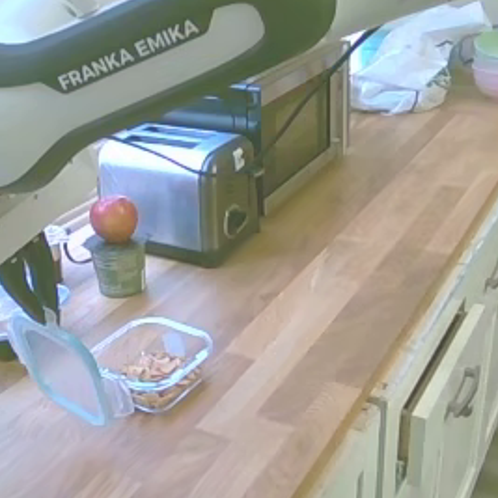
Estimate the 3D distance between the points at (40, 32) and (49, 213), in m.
0.23
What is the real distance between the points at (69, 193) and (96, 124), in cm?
26.0
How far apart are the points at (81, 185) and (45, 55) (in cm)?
28.3
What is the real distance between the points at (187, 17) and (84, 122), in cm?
8.3
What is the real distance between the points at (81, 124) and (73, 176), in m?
0.25
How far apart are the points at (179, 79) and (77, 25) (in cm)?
6.2
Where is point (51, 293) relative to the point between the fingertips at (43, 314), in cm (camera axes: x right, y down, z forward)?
1.1, -2.0, -1.8
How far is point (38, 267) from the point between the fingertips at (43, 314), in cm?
6.2
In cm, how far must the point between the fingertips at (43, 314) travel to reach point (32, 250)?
8.1
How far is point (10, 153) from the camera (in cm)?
41.2
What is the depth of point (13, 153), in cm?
41.2
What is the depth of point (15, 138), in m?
0.41
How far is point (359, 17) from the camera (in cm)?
38.1
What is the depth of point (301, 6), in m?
0.36
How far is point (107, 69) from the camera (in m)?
0.38
